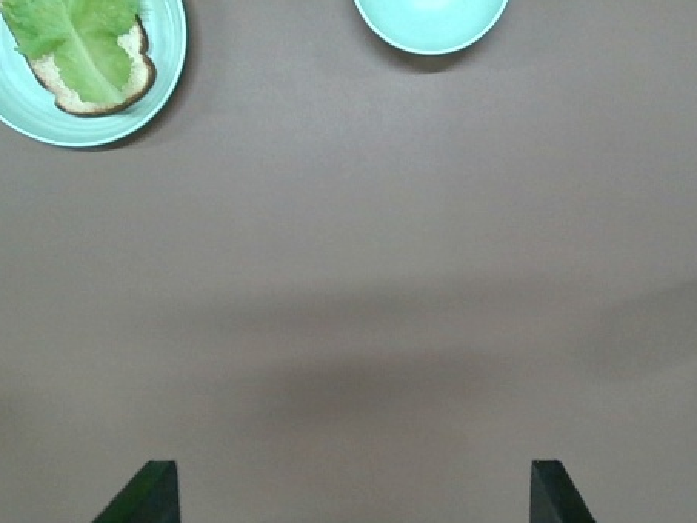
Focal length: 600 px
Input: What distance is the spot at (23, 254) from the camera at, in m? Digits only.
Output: 0.59
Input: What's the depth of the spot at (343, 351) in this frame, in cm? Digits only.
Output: 59
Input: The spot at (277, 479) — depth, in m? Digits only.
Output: 0.62
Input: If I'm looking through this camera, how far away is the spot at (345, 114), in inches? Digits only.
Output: 22
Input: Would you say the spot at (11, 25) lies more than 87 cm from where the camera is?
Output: No
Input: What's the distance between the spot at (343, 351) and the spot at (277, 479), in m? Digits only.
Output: 0.15
